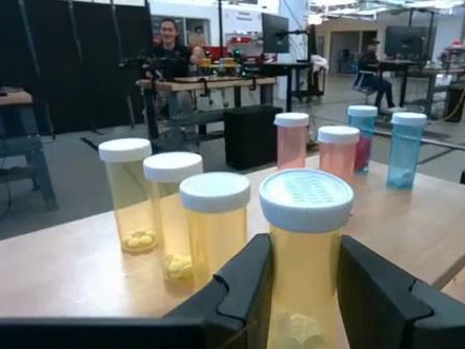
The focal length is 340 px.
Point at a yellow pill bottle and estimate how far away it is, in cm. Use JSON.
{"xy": [168, 168], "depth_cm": 14.5}
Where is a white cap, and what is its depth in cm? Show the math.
Location: (304, 195)
Edges: (261, 200), (352, 200)
Apparent span = 352 - 261 = 91 px
Real span ≈ 2.3 cm
Distance from the camera = focal length * real span / apparent span = 340 * 2.3 / 91 = 8.6 cm
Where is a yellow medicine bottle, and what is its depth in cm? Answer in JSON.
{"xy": [124, 152], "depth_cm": 17.3}
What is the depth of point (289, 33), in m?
3.808
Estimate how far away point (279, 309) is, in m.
0.100
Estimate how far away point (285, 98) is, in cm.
446.0
